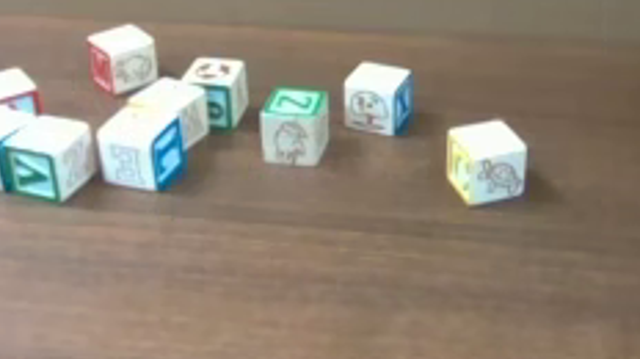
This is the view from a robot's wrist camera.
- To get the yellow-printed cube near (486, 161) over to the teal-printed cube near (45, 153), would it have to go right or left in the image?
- left
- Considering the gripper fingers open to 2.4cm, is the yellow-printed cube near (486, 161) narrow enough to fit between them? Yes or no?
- no
